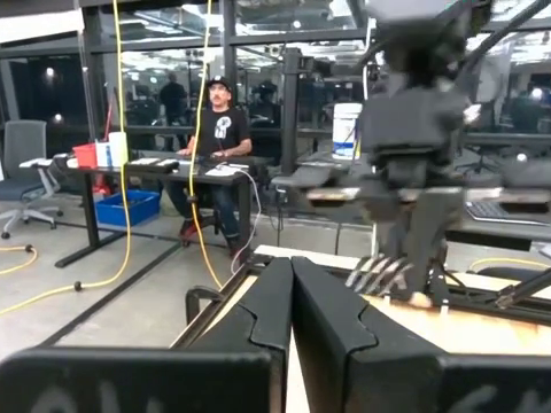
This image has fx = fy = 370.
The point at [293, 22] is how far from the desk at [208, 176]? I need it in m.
2.07
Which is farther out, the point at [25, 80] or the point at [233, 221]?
point at [25, 80]
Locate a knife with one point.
not in the image
